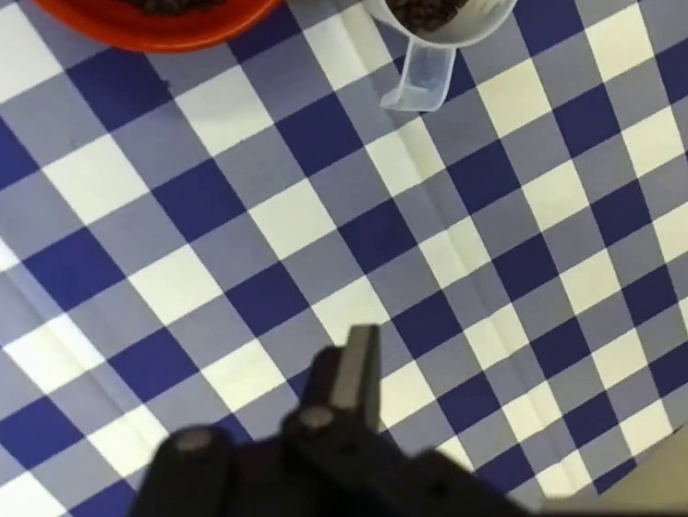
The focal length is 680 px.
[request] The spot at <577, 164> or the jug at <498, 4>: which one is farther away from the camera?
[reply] The spot at <577, 164>
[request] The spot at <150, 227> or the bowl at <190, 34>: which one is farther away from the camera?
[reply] The spot at <150, 227>
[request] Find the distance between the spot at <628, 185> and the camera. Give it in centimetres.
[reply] Approx. 49.8 cm
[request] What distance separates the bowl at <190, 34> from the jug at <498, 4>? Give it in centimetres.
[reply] Approx. 17.1 cm
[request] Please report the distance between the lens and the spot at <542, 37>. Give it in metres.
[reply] Approx. 0.453 m
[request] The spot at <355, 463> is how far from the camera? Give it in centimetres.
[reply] Approx. 10.3 cm
